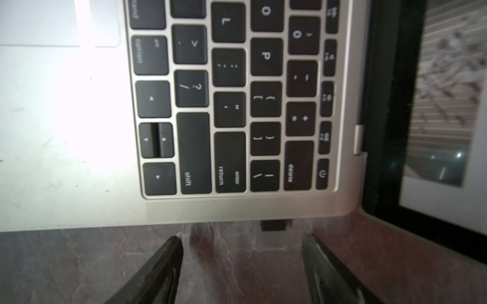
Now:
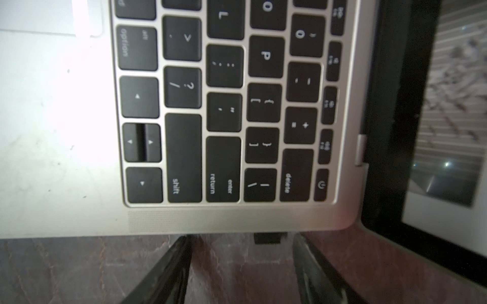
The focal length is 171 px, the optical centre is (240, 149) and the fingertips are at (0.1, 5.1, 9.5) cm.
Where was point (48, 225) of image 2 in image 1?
[76, 216]
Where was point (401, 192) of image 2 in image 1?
[398, 177]
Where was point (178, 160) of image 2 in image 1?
[189, 155]
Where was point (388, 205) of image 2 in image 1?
[386, 190]
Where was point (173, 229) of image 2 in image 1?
[186, 219]
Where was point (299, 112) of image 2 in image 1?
[299, 106]
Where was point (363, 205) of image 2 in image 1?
[363, 192]
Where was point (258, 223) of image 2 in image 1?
[265, 211]
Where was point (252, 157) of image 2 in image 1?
[257, 150]
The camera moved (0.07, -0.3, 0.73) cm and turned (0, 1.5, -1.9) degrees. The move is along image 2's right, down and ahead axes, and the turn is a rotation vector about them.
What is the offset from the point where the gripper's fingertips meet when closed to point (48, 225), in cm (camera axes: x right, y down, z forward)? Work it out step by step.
In image 1: (76, 216)
Lens distortion: small
With the camera's turn undone = (76, 216) rotated by (0, -1.5, 1.9) degrees = (65, 212)
Parallax in x = 65 - 48 = 17 px
Pixels from centre = 65 - 240 = -175 px
Depth = (focal length * move right - pixels from centre * move ahead) / parallax = (171 * 0.07 - (-175) * 0.73) / 17 = (11.97 - (-127.75)) / 17 = 139.72 / 17 = 8.2 cm
Right of the camera: about -9.3 cm
Down from the camera: about 3.4 cm
Offset = (right, down, depth) - fingertips = (-9.3, 3.4, 8.2) - (0.1, 5.1, 9.5) = (-9.4, -1.7, -1.3) cm
Between the fingers? no
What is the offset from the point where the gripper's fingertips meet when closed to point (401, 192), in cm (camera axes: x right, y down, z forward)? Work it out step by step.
In image 1: (398, 177)
Lens distortion: small
With the camera's turn undone = (398, 177) rotated by (0, -1.5, 1.9) degrees = (389, 181)
Parallax in x = 389 - 401 = -12 px
Pixels from centre = 389 - 240 = 149 px
Depth = (focal length * move right - pixels from centre * move ahead) / parallax = (171 * 0.07 - 149 * 0.73) / (-12) = (11.97 - 108.77) / (-12) = -96.8 / (-12) = 8.1 cm
Right of the camera: about 7.7 cm
Down from the camera: about 1.9 cm
Offset = (right, down, depth) - fingertips = (7.7, 1.9, 8.1) - (0.1, 5.1, 9.5) = (7.6, -3.2, -1.4) cm
Between the fingers? no
